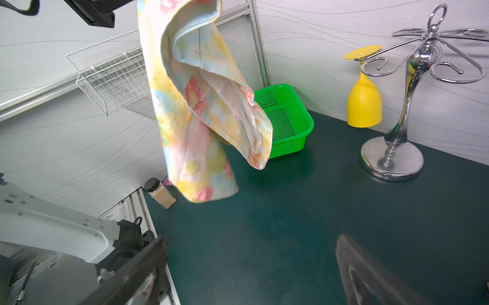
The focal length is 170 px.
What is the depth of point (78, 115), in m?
0.512
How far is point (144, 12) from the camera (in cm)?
19.1
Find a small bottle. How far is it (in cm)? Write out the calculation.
Location: (153, 186)
Edge pixels: (147, 180), (171, 205)
Size in the image = √((171 − 147)² + (205 − 180)²) = 35 px
True size ≈ 11.0 cm
Distance from the camera = focal length × true size / size in the image = 170 × 11.0 / 35 = 53.4 cm
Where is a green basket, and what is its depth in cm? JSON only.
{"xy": [293, 123], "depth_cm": 68.9}
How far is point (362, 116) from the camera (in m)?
0.446
